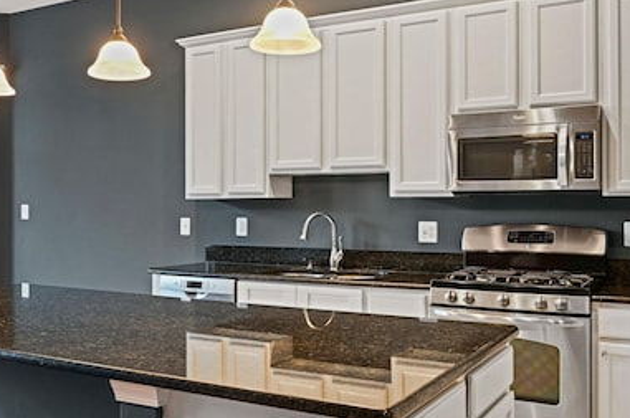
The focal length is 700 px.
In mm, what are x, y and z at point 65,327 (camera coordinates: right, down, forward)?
(-782, 373, 2185)

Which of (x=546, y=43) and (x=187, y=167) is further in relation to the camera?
(x=187, y=167)

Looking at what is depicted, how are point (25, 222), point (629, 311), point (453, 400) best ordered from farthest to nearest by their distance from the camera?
point (25, 222)
point (629, 311)
point (453, 400)

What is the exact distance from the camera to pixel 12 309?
252 centimetres

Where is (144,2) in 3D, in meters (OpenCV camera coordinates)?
(-1.27, -1.54, 5.19)

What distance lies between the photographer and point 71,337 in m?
2.03

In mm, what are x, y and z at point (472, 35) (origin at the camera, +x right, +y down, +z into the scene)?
(813, -901, 3674)

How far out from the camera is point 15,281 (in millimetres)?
5881

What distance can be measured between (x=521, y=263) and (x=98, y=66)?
2.40 meters

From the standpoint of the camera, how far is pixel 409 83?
386 centimetres

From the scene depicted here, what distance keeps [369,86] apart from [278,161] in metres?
0.73

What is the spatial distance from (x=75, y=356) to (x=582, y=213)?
2.79 m

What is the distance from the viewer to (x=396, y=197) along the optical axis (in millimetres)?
4052

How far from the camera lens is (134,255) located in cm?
527

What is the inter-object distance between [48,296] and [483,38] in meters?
2.45

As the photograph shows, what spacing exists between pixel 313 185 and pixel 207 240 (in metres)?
0.94

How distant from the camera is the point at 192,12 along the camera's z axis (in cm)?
497

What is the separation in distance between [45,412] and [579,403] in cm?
226

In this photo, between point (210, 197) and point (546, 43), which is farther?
point (210, 197)

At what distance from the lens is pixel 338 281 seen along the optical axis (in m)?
3.75

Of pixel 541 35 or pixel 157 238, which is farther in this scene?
pixel 157 238

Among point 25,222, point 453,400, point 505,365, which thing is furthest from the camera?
point 25,222

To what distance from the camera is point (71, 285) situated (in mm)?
5556
